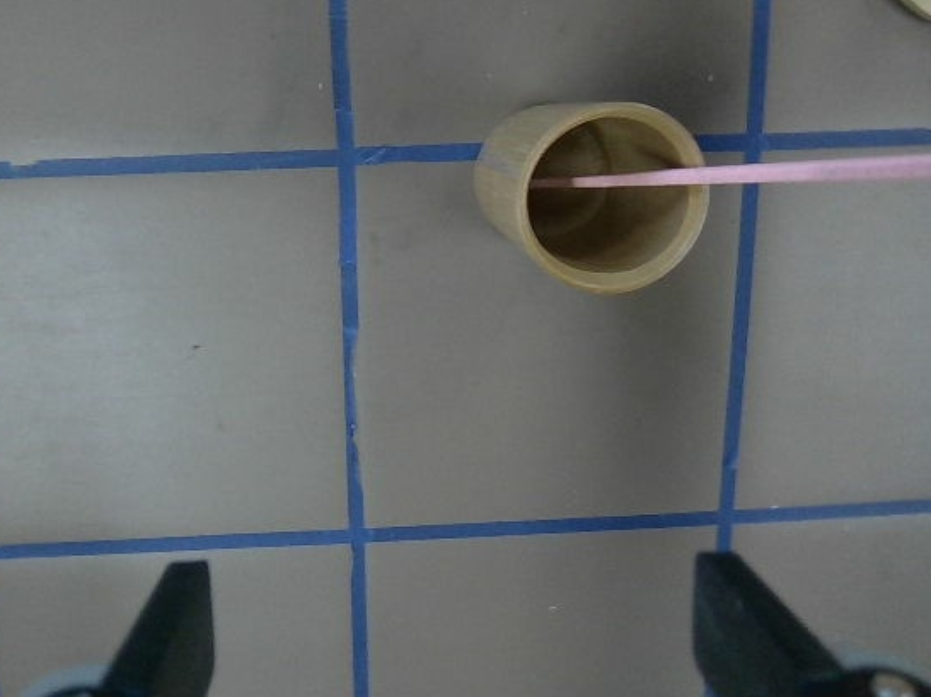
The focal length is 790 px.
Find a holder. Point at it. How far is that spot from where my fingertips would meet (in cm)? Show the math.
Where the fingertips would meet: pixel (448, 578), depth ≈ 16.0 cm
Holder: pixel (590, 246), depth ≈ 41.8 cm
Ahead = object depth - fingertip depth = 41.8 - 16.0 = 25.8 cm
Right of the fingertips ≈ 9.3 cm
Down from the fingertips ≈ -7.9 cm
Straight-line distance = √(ahead² + right² + down²) = √(25.8² + 9.3² + (-7.9)²) = 28.5 cm
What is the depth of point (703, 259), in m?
0.477
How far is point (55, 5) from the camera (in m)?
0.433
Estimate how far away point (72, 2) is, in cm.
43.3
